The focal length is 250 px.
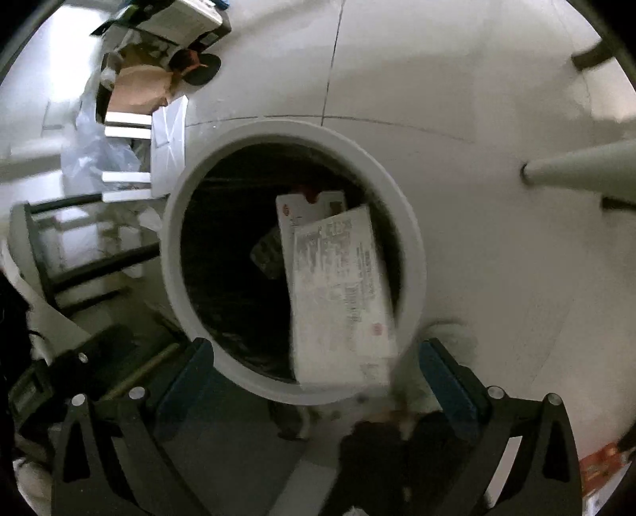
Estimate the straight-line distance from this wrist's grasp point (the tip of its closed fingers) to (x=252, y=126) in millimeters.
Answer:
175

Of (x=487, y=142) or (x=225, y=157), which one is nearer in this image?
(x=225, y=157)

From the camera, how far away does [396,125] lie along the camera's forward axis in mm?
393

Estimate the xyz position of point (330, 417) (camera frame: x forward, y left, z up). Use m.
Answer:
(0.533, -0.033, -0.388)

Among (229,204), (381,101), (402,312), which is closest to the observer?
(402,312)

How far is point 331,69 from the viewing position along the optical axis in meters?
0.39

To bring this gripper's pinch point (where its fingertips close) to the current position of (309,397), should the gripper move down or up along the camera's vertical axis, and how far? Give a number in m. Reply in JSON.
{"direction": "down", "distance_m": 0.101}

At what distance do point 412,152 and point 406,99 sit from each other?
0.11m

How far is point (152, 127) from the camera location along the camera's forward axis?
49.6cm

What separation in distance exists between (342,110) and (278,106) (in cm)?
13.7

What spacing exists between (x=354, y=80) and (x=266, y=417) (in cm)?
77.1

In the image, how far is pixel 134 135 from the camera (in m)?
0.47

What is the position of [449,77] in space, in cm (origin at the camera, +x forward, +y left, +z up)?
(33.5, -26.6, 37.7)

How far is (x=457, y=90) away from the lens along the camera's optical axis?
339 mm

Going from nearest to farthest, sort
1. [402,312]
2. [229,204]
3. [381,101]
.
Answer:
[402,312]
[229,204]
[381,101]

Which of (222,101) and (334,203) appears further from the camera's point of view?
(222,101)

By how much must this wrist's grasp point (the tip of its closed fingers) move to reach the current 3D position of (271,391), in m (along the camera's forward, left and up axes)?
(0.110, 0.052, -0.103)

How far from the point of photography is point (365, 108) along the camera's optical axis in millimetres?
399

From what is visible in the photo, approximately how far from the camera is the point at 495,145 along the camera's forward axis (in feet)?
1.14

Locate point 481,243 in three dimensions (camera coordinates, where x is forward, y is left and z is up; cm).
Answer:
(39.7, -31.6, 4.0)

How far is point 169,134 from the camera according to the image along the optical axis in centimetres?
49.5

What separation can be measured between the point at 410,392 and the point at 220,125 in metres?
0.76

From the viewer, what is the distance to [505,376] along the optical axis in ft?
1.41

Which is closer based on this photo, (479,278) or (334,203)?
(334,203)

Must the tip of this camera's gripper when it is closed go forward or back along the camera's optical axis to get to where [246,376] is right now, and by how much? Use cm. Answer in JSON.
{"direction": "forward", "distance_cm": 12.1}

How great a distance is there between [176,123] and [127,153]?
176 mm

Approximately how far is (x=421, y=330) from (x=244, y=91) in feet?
2.15
